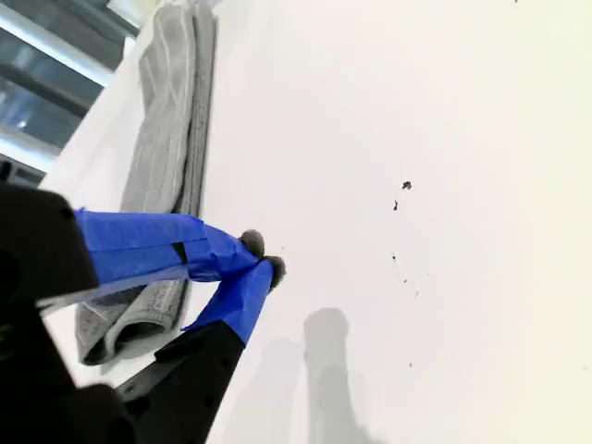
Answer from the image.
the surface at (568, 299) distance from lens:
0.11 metres
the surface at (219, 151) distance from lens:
0.26 metres
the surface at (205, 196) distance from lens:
0.25 metres
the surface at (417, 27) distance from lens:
0.18 metres
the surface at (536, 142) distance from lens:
0.13 metres
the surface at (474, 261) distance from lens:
0.13 metres
